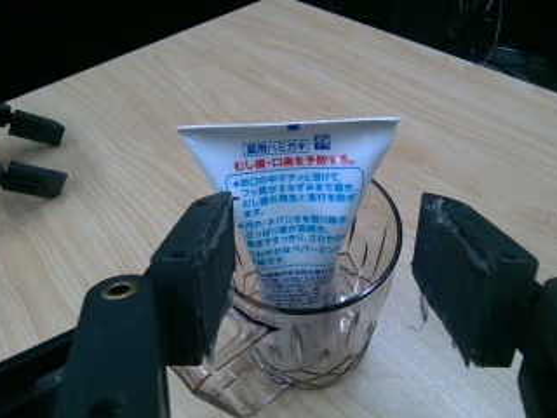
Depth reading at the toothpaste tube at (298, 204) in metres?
0.116 meters
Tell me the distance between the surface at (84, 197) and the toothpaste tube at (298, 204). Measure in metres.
0.259 meters
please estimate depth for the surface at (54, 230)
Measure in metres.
0.294 meters
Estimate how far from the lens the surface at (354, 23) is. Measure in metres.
0.492 meters
